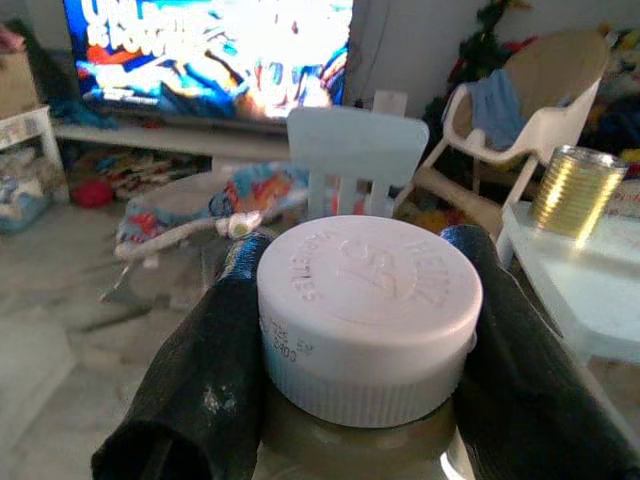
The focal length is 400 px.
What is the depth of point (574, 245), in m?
0.825
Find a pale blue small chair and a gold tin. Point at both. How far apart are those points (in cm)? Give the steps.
Pale blue small chair: pixel (357, 161), depth: about 100.8 cm
Gold tin: pixel (571, 189), depth: about 80.8 cm
Offset in the image plane: about 42.3 cm
Depth offset = 100.8 - 80.8 = 20.0 cm
Straight-line distance = sqrt(offset in the image plane^2 + depth offset^2) = sqrt(42.3^2 + 20.0^2) = 46.8 cm
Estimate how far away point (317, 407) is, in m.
0.062
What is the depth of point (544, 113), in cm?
106.1
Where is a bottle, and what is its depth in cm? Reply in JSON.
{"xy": [368, 310], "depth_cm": 5.9}
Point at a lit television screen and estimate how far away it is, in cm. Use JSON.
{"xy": [210, 50], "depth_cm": 150.3}
